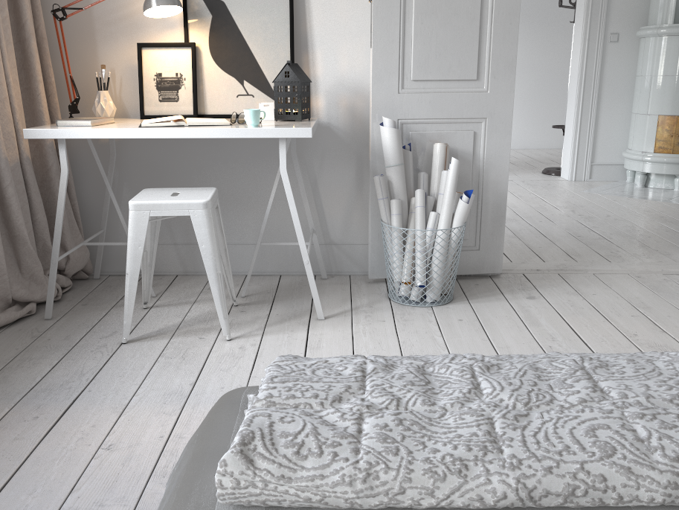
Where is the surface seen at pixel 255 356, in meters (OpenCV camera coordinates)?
(-0.30, 0.36, 2.35)

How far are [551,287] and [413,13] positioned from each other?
140 centimetres

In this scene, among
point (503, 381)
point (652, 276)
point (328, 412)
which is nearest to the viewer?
point (328, 412)

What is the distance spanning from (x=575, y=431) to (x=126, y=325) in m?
2.04

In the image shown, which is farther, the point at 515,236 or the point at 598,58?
the point at 598,58

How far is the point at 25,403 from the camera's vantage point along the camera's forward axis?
2004 millimetres

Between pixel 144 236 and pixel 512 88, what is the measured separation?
69.6 inches

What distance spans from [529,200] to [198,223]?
351 cm

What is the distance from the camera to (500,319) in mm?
2715

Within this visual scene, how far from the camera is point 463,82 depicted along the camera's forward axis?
9.83ft

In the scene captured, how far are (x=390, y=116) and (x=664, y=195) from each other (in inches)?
137

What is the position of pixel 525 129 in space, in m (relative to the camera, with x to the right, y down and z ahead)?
(2.48, -1.66, 8.85)

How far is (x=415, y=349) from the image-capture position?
94.9 inches

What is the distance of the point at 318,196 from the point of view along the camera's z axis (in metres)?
3.22

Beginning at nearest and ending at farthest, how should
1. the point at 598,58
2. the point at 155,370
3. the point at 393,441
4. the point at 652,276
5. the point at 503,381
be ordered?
the point at 393,441, the point at 503,381, the point at 155,370, the point at 652,276, the point at 598,58

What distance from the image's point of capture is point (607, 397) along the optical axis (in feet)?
2.52

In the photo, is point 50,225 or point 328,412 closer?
point 328,412

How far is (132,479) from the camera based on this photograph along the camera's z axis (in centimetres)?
163

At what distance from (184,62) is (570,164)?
14.2ft

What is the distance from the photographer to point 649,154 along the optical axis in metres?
5.68

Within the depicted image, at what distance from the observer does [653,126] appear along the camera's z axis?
5629mm

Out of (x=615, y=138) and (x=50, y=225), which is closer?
(x=50, y=225)

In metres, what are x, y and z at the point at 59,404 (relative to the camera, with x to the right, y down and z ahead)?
(-0.86, 0.46, 2.00)
